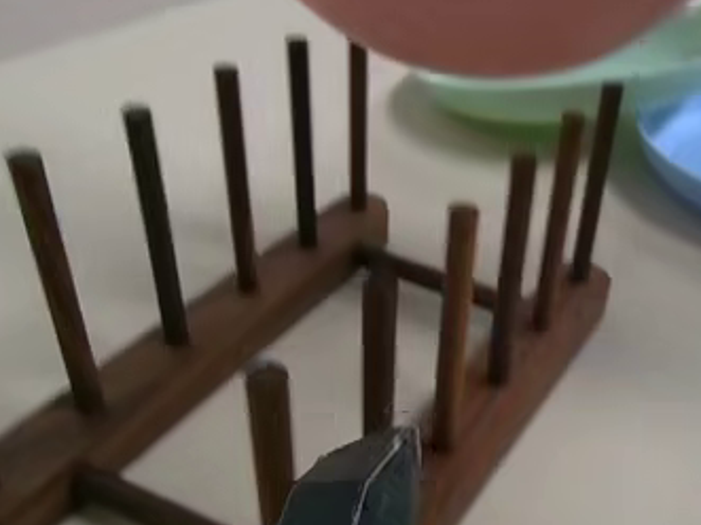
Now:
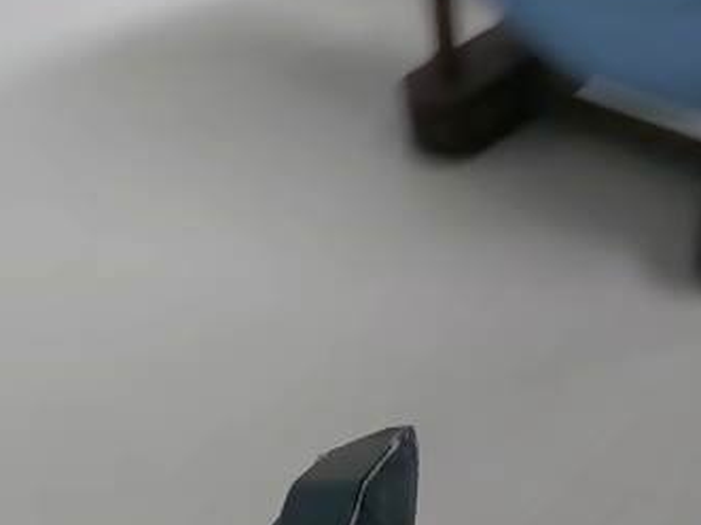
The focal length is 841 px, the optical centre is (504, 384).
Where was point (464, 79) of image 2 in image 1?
[9, 470]
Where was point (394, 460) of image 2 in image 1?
on the gripper
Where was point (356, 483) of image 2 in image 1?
on the gripper
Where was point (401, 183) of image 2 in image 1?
out of view
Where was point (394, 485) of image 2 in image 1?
on the gripper
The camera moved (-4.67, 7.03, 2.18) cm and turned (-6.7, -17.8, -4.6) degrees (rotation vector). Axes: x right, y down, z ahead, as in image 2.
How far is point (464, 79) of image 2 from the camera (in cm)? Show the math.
In image 1: (9, 470)
Lens distortion: small
Without the rotation = (9, 470) rotated by (6.7, 17.8, 4.6) degrees = (315, 341)
Parallax in y = 341 − 79 = 262 px
Pixels from centre = 341 − 384 = -43 px
Depth = (focal length × move down − pixels from centre × move ahead) / parallax = (841 × 7.03 − (-43) × 2.18) / 262 = (5912.23 − (-93.74)) / 262 = 6005.97 / 262 = 22.9 cm
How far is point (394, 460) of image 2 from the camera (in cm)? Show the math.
In image 1: it moves with the camera, so can't triangulate
Depth ≈ 9.1 cm
